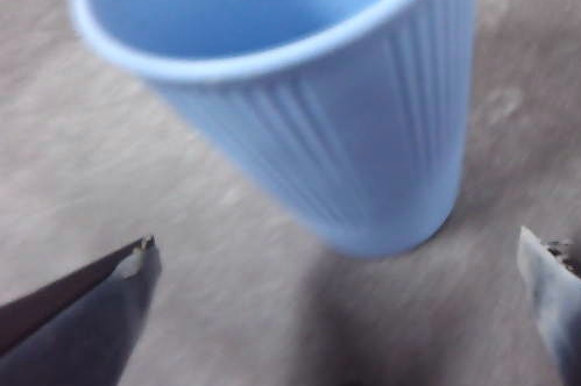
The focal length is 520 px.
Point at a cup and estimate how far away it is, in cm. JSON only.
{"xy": [295, 6], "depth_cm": 15.9}
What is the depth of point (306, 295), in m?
0.17
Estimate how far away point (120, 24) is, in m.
0.11
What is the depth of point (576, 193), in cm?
16.9
